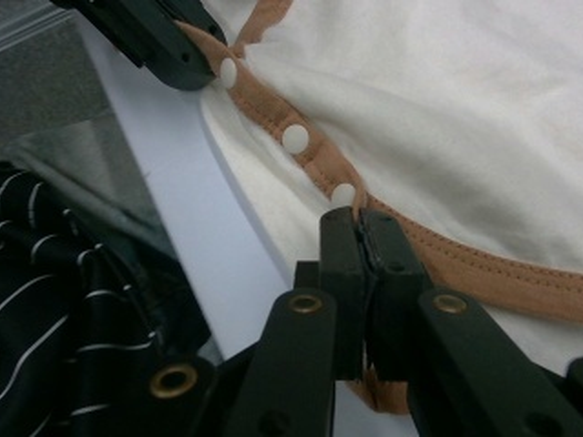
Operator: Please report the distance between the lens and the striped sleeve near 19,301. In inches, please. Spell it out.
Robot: Seven inches
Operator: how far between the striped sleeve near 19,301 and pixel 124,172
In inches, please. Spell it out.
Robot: Four inches
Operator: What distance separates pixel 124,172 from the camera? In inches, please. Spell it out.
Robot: Ten inches
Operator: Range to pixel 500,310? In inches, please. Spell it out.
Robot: Four inches
